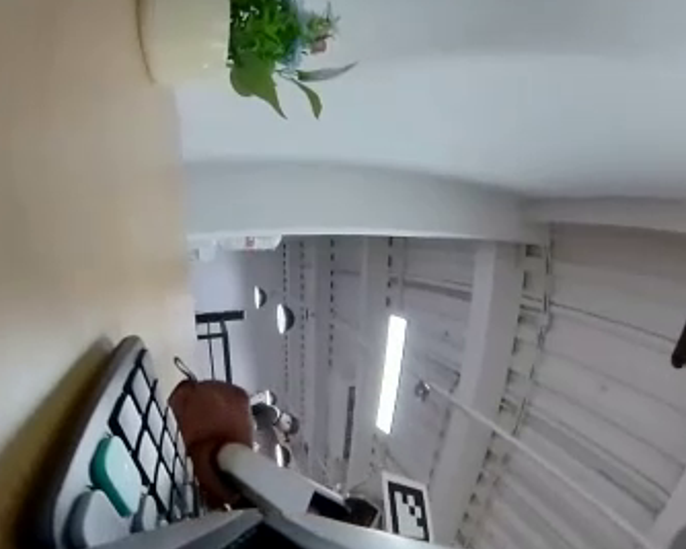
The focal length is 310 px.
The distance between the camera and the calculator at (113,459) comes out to 0.07 meters.
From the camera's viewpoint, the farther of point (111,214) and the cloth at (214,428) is the cloth at (214,428).
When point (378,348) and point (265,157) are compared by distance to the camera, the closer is point (265,157).
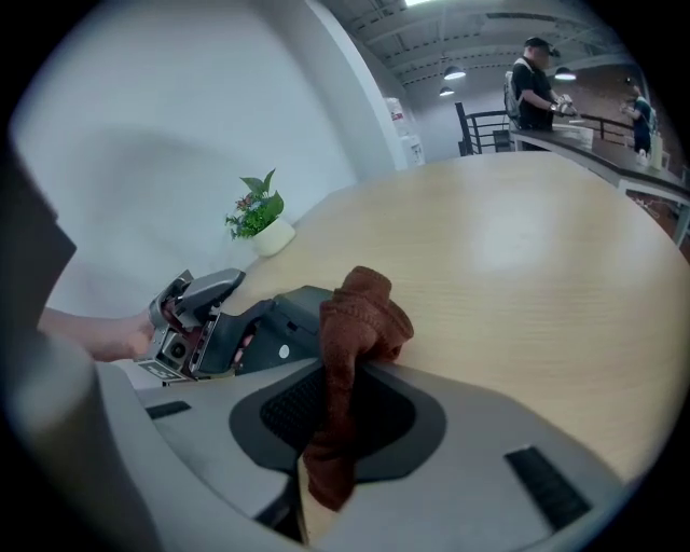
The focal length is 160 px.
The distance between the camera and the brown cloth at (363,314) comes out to 0.11 meters.
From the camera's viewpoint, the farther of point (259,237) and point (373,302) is point (259,237).
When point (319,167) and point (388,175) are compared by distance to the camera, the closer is point (388,175).
